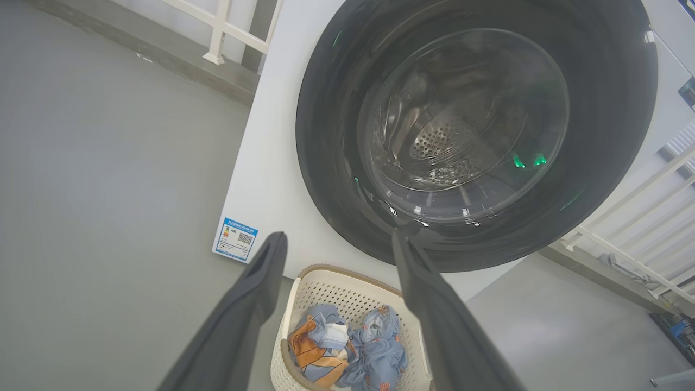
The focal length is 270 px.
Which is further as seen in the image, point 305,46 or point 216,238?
point 216,238

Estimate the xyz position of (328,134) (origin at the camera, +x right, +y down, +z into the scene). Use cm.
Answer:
(-2.5, -7.7, 38.8)

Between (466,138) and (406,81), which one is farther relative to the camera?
(466,138)

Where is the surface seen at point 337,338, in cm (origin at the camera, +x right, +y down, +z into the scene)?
(-1.5, 26.9, 48.4)

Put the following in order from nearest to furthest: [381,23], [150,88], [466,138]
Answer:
[381,23] < [466,138] < [150,88]

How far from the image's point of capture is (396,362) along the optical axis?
507mm

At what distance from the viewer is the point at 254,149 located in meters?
0.427

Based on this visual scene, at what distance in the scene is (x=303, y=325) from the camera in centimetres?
49.7

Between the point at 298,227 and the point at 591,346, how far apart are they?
1270 mm

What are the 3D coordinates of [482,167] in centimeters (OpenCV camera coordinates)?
(23.7, -3.7, 46.9)

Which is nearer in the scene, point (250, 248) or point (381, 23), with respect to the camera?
point (381, 23)

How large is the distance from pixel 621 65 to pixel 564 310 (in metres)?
1.198

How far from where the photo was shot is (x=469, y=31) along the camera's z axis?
0.324 m

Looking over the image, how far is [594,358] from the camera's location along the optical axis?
0.952 m

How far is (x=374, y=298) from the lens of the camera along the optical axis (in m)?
0.587

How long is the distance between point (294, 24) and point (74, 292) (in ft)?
1.753

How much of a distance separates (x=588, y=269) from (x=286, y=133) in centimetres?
179.8

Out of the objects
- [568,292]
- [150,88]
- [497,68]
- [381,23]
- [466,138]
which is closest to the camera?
[381,23]

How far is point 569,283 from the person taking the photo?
1.328 m

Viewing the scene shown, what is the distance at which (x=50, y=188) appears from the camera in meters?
0.517

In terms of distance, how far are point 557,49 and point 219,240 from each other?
62.2 cm

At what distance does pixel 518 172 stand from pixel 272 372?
0.529m

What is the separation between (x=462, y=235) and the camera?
47.8cm
